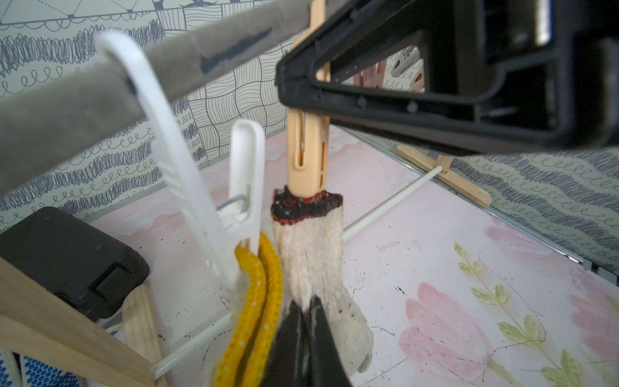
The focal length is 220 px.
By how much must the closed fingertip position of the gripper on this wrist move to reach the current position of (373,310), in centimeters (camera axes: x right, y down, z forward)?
(9.3, 10.4, 19.9)

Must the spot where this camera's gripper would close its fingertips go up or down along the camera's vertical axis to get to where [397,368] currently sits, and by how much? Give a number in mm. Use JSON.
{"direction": "down", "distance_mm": 146}

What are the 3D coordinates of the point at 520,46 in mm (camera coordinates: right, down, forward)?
(50, -31, 50)

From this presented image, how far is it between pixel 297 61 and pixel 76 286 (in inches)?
13.47

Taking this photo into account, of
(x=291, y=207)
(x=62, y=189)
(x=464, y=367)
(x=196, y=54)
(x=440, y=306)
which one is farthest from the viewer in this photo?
(x=62, y=189)

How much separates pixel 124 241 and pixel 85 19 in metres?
0.303

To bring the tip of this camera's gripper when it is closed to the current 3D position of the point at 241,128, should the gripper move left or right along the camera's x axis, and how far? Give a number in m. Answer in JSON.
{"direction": "left", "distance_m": 0.024}

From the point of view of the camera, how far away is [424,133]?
0.065 metres

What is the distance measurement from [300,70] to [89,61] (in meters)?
0.413

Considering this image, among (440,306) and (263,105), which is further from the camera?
(263,105)

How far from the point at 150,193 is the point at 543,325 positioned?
26.59 inches

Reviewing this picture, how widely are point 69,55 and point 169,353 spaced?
0.395 metres

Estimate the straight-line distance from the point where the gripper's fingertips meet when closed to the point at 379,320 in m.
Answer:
0.242

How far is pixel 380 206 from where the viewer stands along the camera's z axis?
1.353ft

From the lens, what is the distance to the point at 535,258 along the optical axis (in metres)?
0.349

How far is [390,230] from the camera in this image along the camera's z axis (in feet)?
1.254

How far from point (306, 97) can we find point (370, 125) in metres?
0.025

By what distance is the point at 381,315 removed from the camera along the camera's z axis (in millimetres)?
290

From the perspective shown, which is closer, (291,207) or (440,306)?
(291,207)

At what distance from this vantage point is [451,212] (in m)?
0.411

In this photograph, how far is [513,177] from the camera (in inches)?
16.84

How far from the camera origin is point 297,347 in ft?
0.222

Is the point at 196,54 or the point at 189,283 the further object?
the point at 189,283

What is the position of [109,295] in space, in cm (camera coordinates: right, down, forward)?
(-24.0, 12.3, 26.6)

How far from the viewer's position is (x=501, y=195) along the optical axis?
458mm

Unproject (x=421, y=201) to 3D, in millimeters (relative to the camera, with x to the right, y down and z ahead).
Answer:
(230, 24, 429)

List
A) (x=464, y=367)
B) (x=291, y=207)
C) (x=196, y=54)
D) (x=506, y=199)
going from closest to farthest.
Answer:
(x=196, y=54), (x=291, y=207), (x=464, y=367), (x=506, y=199)
